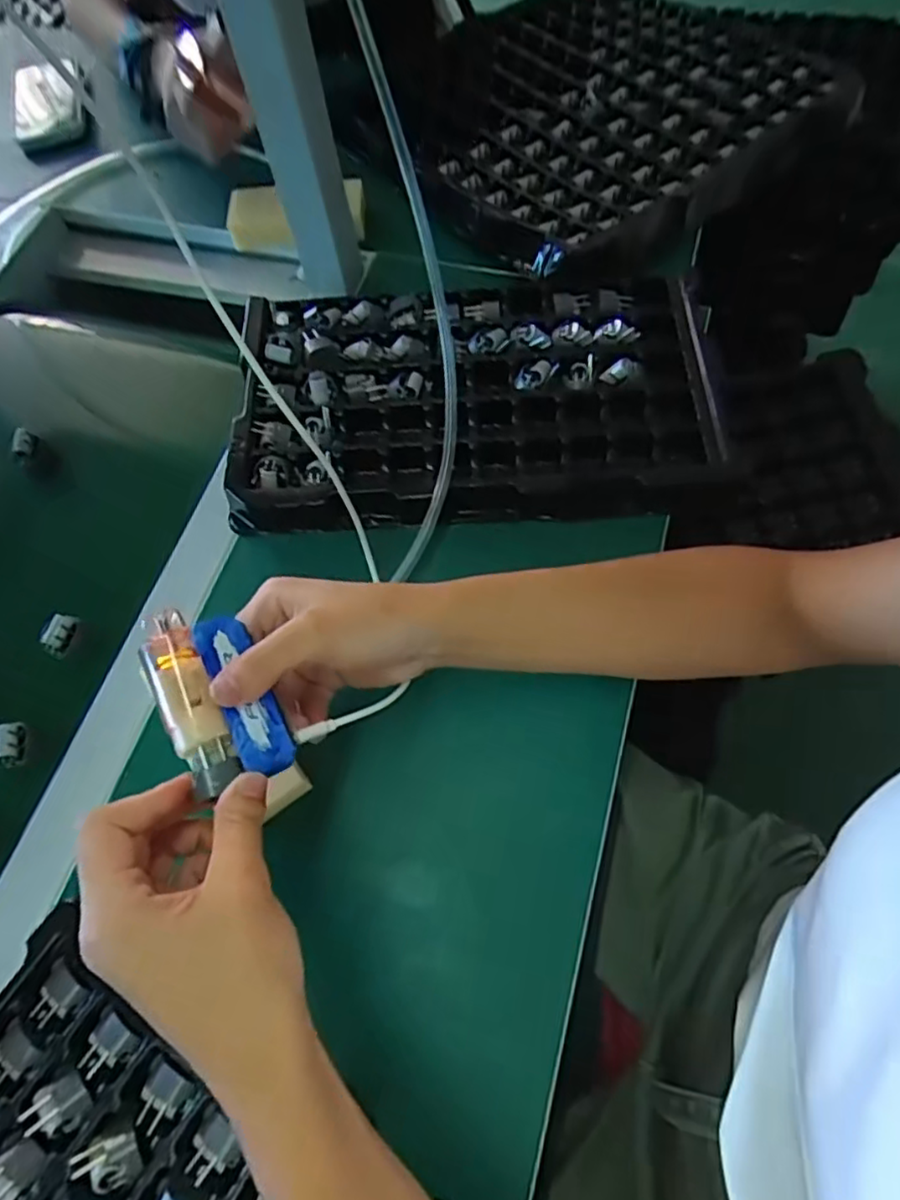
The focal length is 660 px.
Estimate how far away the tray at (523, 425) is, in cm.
50.3
